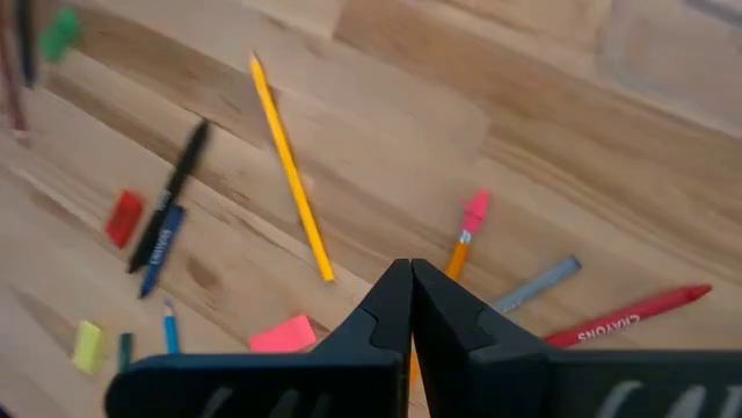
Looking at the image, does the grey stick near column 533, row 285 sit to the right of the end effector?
yep

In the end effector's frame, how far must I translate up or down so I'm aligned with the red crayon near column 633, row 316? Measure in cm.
6.9 cm down

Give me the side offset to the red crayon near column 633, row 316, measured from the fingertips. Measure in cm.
12.8 cm right

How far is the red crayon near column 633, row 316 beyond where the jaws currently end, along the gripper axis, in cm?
around 7.4 cm

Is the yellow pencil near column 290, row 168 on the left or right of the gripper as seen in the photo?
left

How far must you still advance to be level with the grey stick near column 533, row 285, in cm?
around 9.5 cm

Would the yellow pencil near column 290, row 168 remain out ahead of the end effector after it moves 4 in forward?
yep

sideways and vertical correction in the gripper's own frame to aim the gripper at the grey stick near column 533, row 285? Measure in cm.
8.1 cm right and 6.2 cm down

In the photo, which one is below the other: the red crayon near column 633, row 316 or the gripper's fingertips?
the red crayon near column 633, row 316

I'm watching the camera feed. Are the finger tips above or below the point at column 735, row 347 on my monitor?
above

